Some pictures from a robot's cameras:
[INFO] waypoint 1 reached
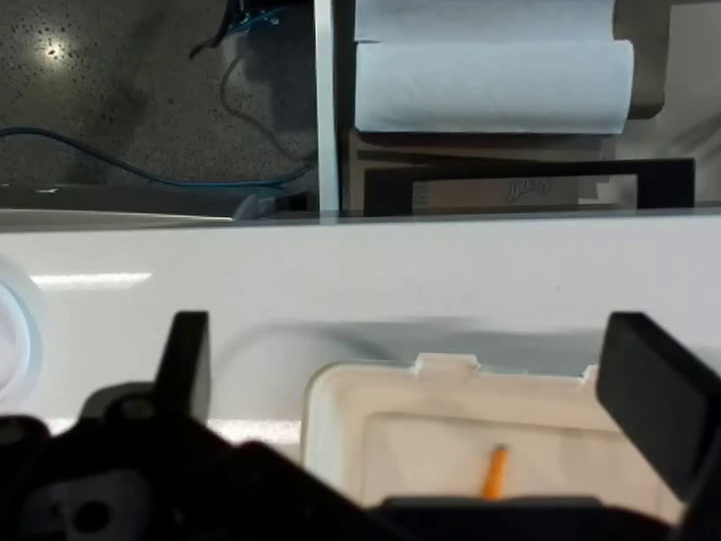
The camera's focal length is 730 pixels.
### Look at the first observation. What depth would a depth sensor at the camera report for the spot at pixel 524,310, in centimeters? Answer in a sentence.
It's 41cm away.

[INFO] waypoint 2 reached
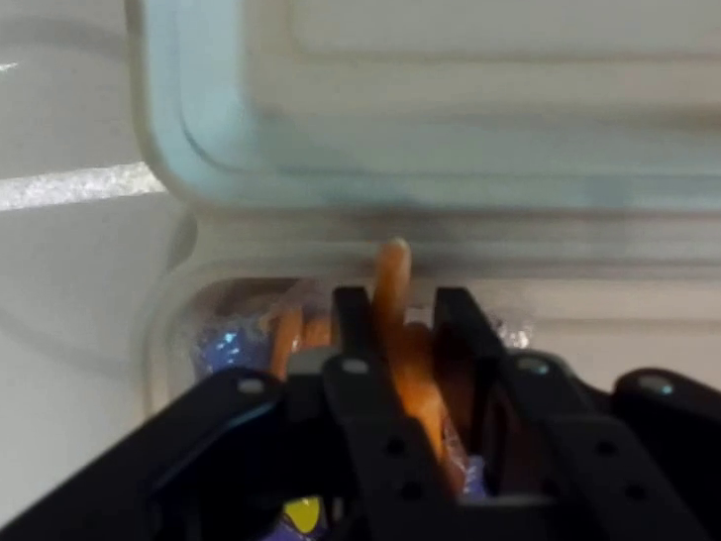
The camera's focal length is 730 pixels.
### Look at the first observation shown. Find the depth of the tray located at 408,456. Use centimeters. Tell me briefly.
Close to 42cm.

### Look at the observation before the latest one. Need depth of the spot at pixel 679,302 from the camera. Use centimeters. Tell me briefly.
41cm.

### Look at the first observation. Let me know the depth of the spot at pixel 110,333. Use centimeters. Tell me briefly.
Roughly 42cm.

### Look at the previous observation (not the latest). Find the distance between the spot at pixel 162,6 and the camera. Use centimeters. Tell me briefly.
Estimated at 127cm.

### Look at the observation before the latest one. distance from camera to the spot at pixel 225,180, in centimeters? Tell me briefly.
Approximately 131cm.

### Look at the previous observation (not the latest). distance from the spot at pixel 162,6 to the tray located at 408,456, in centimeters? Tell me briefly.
Roughly 110cm.

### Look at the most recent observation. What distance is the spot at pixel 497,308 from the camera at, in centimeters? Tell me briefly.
Looks like 22cm.

